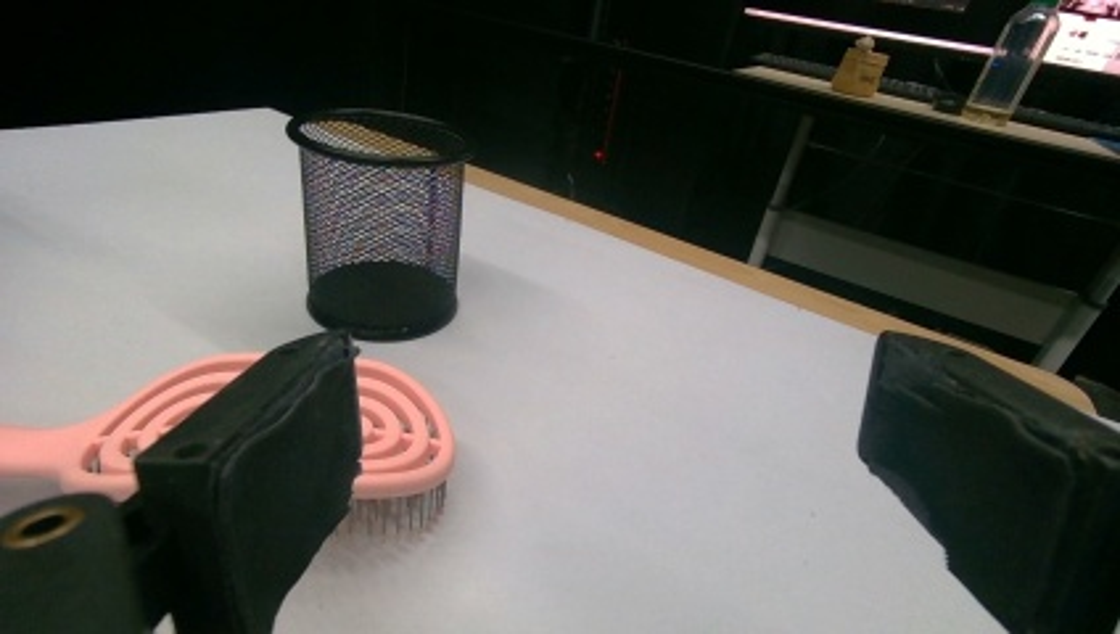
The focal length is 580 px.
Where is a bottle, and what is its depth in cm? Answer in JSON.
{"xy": [1005, 54], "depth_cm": 102.8}
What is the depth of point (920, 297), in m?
1.557
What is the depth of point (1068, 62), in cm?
119.7
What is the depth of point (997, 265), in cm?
146.8
